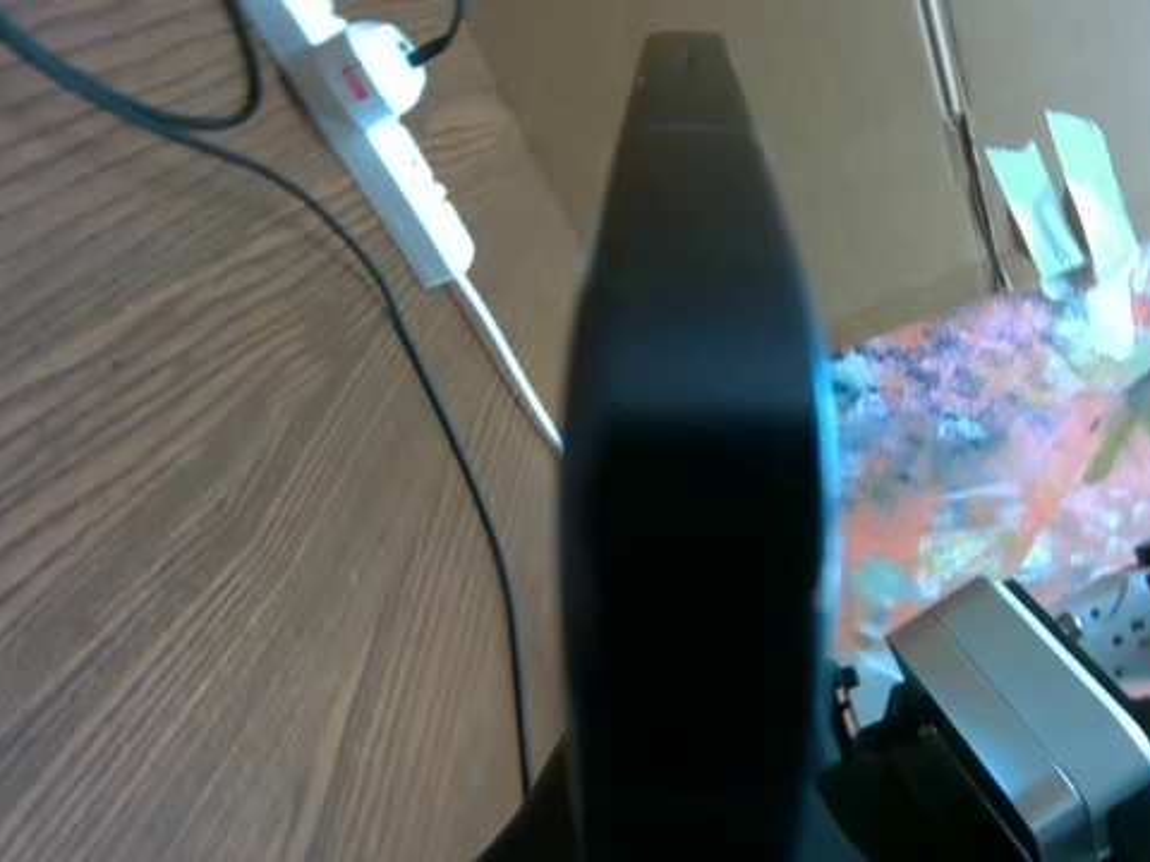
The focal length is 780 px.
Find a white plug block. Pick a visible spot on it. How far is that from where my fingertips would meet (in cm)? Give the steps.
Where the fingertips would meet: at (682, 707), depth ≈ 9.5 cm
White plug block: at (355, 80), depth ≈ 42.0 cm
Forward = object depth − fingertip depth = 42.0 − 9.5 = 32.5 cm
Right of the fingertips ≈ -18.1 cm
Down from the fingertips ≈ -22.5 cm
Total distance = √(forward² + right² + down²) = √(32.5² + (-18.1)² + (-22.5)²) = 43.5 cm
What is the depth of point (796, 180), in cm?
86.7
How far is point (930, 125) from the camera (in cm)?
83.8
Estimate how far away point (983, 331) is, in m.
0.972
